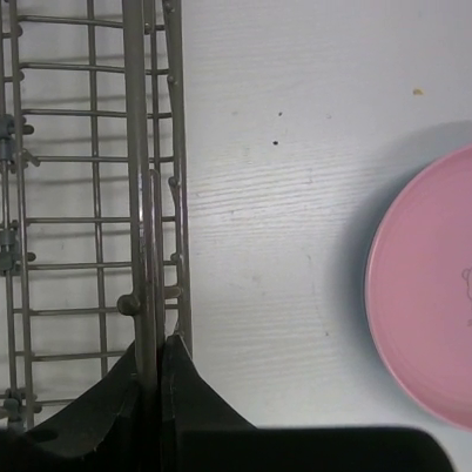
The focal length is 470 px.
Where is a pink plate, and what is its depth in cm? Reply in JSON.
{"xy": [466, 288], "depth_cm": 32.0}
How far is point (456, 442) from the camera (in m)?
0.341
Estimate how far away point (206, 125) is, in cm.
33.2
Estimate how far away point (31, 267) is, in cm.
33.4
